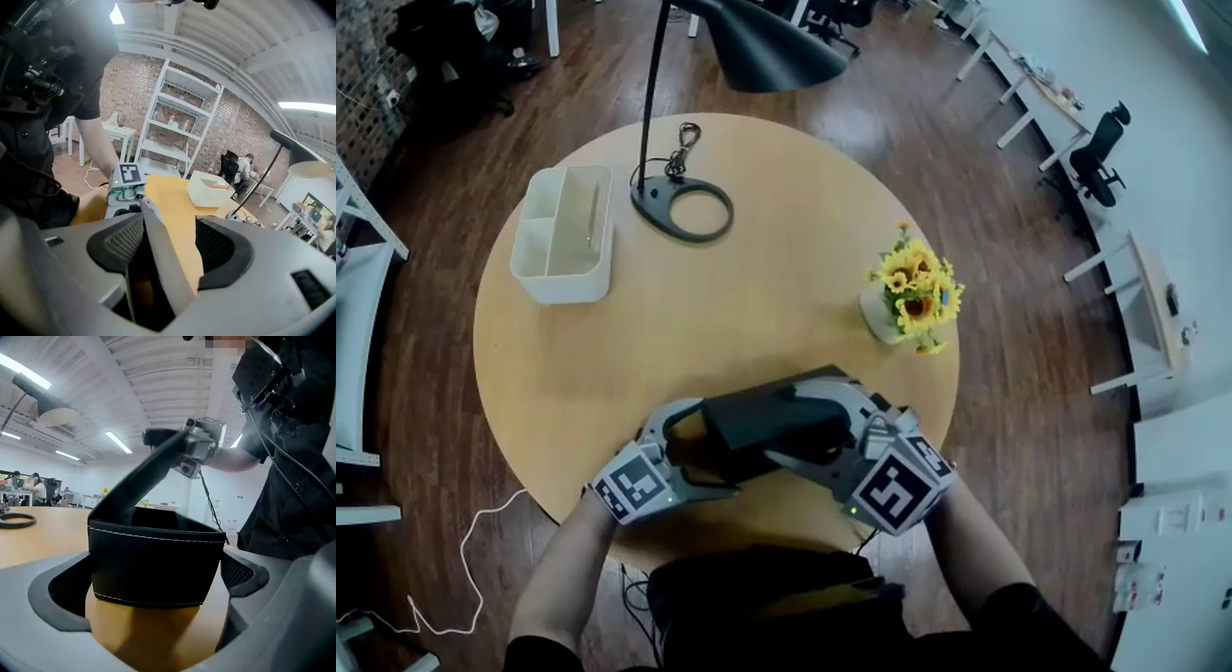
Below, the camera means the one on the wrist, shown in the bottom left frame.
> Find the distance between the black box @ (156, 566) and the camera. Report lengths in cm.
~7.5 cm
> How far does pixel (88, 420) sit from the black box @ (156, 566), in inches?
~152.8 in
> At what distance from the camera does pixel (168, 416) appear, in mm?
~2084 mm
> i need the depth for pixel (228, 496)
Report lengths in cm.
~346.7 cm
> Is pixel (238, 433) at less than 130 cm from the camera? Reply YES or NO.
NO
